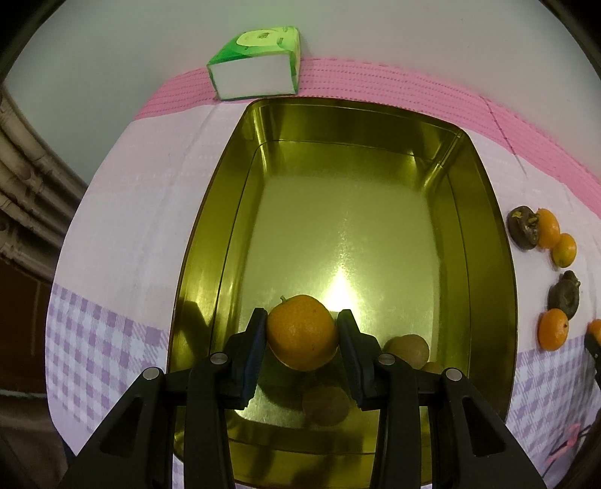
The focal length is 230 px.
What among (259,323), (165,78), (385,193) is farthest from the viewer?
(165,78)

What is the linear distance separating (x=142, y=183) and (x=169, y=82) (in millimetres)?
256

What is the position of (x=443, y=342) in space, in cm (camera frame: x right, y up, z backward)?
(9.4, -5.8, -12.5)

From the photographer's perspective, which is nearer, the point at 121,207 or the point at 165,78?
the point at 121,207

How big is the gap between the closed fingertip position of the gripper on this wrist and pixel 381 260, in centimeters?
6.3

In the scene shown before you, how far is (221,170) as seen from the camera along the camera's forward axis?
0.396 ft

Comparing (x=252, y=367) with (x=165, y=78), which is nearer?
(x=252, y=367)

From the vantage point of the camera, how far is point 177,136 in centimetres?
20.4

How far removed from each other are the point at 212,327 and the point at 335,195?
0.404ft

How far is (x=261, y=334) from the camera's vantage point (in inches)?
3.99

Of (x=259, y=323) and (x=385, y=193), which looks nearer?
(x=259, y=323)

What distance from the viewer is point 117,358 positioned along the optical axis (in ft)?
0.406

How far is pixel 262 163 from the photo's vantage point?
175mm

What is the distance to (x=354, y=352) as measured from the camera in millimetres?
82

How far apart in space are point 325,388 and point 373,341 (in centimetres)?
4.3

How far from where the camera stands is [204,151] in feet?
0.622

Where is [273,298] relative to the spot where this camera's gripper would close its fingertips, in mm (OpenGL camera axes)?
(-17, 8, -9)

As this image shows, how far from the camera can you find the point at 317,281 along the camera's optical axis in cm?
14.3

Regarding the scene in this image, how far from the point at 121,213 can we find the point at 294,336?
0.655 ft

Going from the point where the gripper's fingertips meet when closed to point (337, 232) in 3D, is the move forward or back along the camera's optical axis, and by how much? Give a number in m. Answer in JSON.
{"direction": "forward", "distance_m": 0.024}

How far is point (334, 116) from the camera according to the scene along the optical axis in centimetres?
15.4

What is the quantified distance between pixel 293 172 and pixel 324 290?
9.4 cm

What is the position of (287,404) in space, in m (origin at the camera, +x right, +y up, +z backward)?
(-0.008, -0.088, -0.116)

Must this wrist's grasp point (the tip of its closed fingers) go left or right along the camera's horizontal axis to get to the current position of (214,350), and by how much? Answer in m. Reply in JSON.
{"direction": "left", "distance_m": 0.053}

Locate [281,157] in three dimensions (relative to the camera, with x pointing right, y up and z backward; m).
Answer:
(-0.017, 0.080, -0.179)

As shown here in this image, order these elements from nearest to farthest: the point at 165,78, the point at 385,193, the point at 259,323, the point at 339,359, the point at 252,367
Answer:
the point at 252,367, the point at 259,323, the point at 339,359, the point at 385,193, the point at 165,78

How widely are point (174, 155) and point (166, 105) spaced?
0.137m
